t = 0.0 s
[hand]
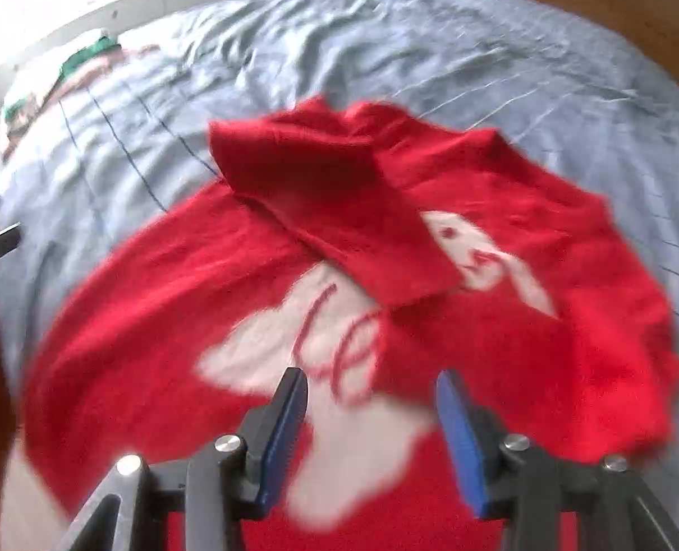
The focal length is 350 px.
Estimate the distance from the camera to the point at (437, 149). 290 mm
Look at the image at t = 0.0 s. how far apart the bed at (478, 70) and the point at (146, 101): 504 mm
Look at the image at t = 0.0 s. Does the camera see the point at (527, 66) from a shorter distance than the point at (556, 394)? no
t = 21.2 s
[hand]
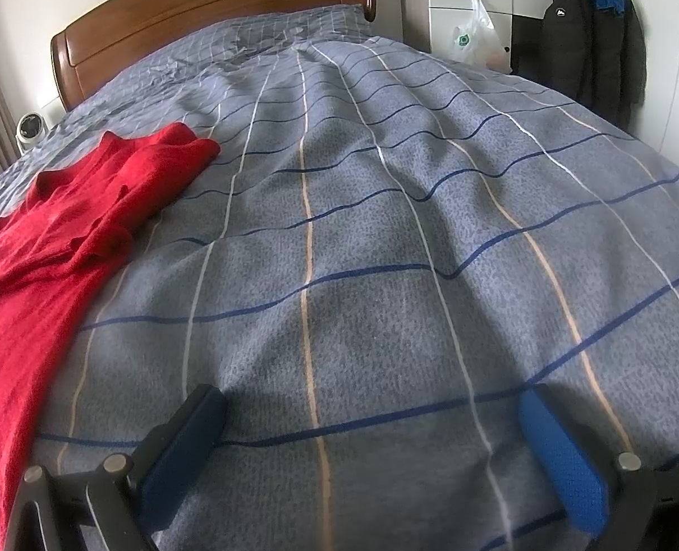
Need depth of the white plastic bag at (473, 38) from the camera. 1129 mm
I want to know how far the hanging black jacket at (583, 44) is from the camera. 969 mm
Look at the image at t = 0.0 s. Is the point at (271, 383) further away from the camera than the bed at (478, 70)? no
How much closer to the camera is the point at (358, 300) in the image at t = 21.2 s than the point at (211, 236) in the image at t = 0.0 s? 101 mm
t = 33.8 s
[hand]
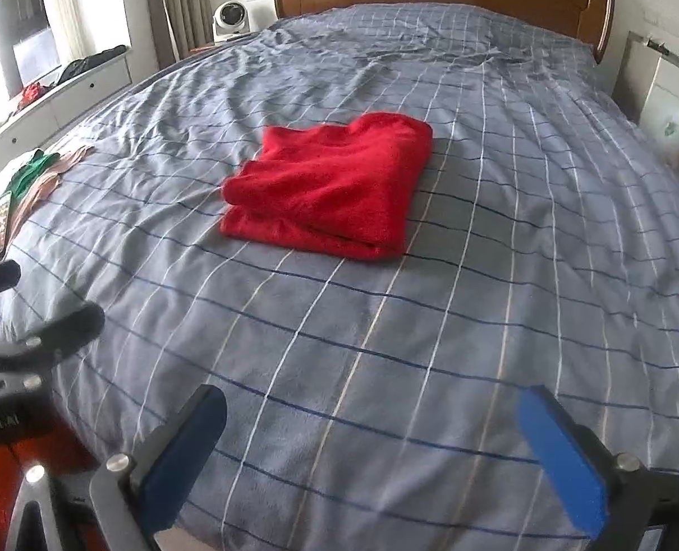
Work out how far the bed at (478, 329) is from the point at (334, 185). 172 mm
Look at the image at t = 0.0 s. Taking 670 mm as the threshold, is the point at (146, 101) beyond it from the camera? no
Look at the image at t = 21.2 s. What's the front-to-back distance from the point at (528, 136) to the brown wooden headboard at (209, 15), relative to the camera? 1067 mm
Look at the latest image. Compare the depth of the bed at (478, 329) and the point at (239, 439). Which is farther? the bed at (478, 329)
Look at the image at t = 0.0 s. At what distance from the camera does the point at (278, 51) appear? 440 mm
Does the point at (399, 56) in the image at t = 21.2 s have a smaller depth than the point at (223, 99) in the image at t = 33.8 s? yes
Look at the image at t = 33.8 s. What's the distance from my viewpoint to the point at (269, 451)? 205 mm
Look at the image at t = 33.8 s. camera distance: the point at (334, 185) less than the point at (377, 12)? yes
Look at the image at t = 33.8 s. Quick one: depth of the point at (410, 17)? 1136 mm
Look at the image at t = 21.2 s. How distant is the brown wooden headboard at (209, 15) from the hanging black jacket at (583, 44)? 1742 mm
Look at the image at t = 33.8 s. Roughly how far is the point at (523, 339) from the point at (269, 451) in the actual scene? 202 mm
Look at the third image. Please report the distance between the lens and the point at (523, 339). 234 mm
